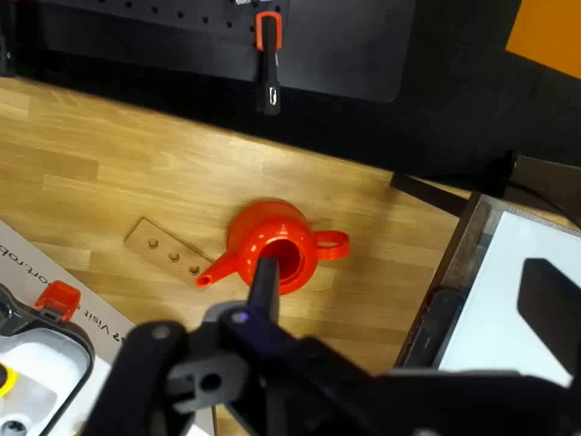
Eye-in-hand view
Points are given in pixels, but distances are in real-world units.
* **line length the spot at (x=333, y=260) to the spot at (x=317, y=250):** 0.106 m
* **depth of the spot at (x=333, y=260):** 0.614 m
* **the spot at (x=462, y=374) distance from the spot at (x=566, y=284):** 0.059 m
